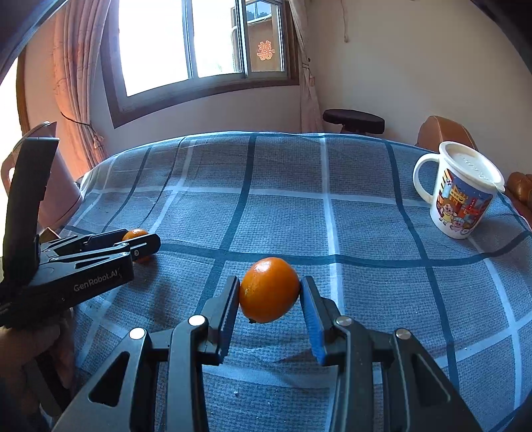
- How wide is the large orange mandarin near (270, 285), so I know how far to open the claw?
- approximately 3.3 cm
